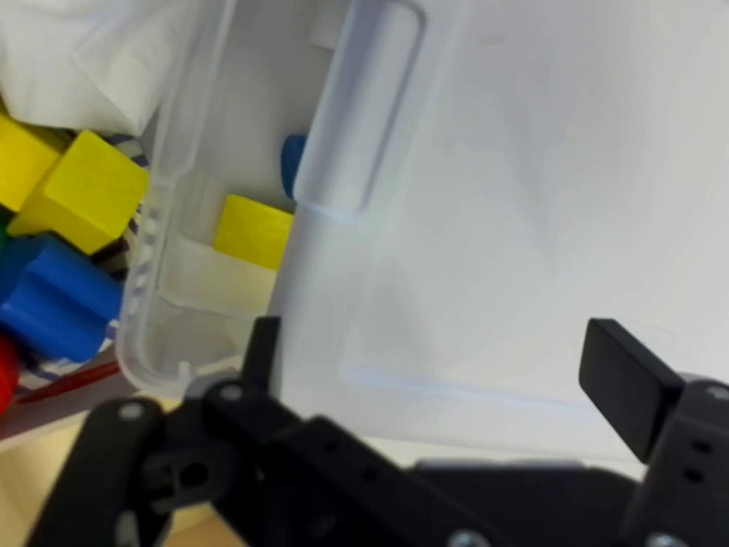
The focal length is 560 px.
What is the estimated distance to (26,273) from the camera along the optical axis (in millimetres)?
194

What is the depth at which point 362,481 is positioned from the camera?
0.267 feet

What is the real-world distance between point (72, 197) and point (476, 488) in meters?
0.172

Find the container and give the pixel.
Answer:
[139,303]

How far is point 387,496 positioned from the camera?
3.08 inches

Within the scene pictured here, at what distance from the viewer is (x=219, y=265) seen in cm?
25.8

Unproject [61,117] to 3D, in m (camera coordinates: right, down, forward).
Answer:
(-0.108, -0.055, 0.191)

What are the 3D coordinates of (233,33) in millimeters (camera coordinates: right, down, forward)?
(-58, -105, 241)

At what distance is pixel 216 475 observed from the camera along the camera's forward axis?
0.329 feet

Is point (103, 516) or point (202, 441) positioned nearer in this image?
point (103, 516)

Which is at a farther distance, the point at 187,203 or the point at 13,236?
the point at 187,203

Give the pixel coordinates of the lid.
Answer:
(519, 213)

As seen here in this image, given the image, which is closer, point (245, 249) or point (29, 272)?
point (29, 272)

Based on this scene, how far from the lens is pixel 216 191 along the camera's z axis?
259 mm

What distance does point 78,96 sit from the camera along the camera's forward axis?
18.9 centimetres

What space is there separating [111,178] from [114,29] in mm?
52

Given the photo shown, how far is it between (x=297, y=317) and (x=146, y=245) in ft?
0.349

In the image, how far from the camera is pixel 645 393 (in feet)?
0.428

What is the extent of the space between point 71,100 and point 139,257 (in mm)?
66
